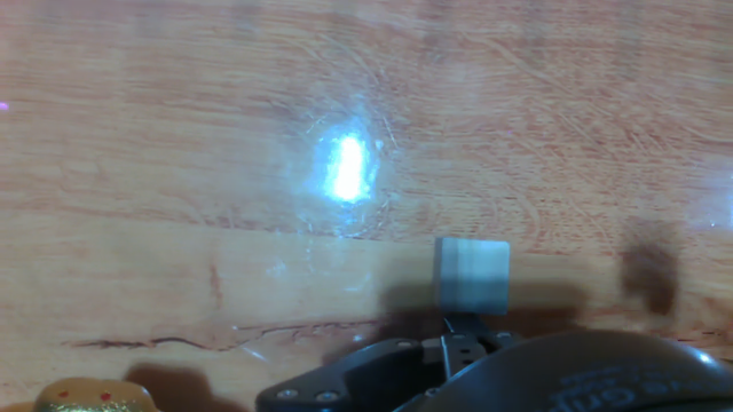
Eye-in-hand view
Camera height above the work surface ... 24.1 centimetres
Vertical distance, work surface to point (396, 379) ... 11.0 centimetres
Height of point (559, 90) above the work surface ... 0.0 centimetres
